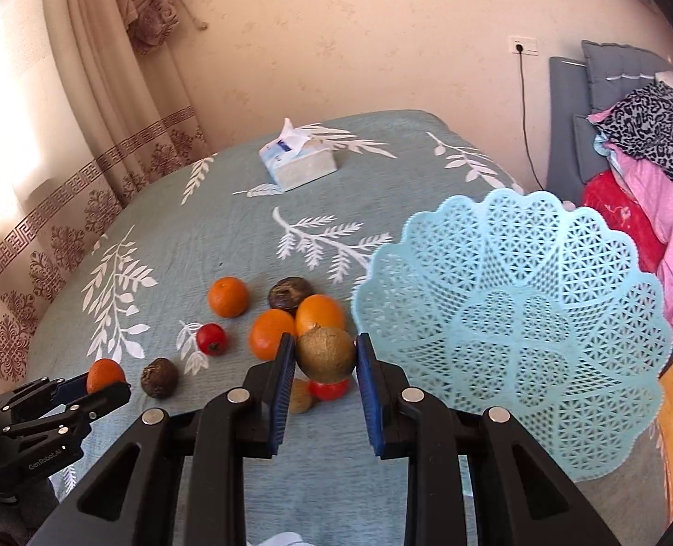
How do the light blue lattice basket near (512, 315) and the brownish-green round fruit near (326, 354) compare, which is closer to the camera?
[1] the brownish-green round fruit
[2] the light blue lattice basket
[1]
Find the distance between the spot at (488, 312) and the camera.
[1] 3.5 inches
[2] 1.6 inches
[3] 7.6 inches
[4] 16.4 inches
[3]
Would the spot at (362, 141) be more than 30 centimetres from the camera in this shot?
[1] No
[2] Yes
[2]
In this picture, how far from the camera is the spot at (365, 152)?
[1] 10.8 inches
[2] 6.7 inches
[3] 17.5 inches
[3]
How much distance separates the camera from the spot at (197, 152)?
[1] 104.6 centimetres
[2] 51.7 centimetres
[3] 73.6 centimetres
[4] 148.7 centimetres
[1]
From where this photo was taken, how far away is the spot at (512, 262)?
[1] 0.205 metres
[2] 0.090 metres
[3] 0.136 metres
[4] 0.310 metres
[1]
